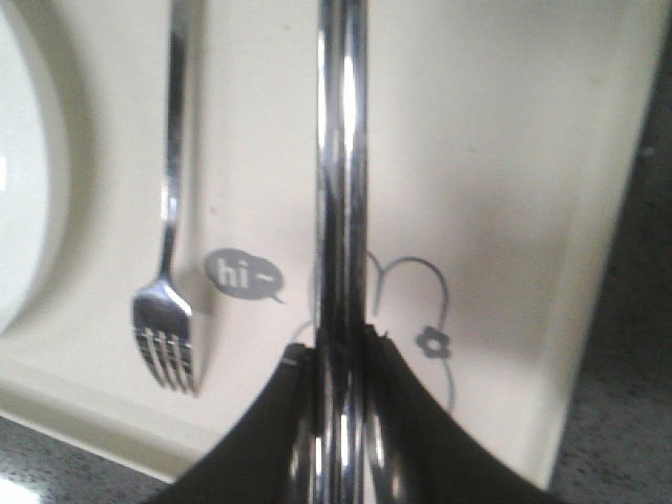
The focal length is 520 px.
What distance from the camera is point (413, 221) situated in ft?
0.558

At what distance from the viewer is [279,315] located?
190 mm

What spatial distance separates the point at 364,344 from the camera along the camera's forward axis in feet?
0.383

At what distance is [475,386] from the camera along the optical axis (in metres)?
0.173

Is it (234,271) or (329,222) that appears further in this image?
(234,271)

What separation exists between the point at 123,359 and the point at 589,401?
17.3cm

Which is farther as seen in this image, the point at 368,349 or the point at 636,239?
the point at 636,239

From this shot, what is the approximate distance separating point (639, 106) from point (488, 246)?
0.186ft

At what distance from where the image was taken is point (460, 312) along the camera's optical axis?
0.559 feet

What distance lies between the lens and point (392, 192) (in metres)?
0.171

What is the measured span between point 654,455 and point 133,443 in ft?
0.619

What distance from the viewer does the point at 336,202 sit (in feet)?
0.355

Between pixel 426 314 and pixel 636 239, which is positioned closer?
pixel 636 239

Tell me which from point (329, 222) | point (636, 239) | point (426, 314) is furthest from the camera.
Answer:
point (426, 314)

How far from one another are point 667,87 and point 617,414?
99 mm

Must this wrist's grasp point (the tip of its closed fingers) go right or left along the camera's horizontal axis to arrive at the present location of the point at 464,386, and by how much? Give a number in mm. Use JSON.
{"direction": "right", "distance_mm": 41}

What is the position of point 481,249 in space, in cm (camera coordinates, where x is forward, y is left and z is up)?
(16.6, -4.8, -0.3)

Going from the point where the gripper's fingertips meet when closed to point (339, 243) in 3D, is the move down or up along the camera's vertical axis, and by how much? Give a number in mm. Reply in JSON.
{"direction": "up", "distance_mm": 31}

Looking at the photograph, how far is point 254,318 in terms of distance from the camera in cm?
19.3

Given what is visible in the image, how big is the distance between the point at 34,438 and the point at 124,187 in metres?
0.130

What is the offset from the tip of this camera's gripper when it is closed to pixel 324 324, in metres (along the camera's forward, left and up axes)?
(0.000, 0.005, 0.013)

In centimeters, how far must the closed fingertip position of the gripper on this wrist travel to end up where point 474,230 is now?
7.3

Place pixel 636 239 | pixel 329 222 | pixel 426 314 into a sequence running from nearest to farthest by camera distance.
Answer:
1. pixel 329 222
2. pixel 636 239
3. pixel 426 314

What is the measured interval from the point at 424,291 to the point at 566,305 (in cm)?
4.3

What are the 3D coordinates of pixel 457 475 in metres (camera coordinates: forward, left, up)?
(0.066, -0.016, -0.030)

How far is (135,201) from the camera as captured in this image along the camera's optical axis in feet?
0.646

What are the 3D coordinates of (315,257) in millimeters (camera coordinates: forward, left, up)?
(181, 6, -6)
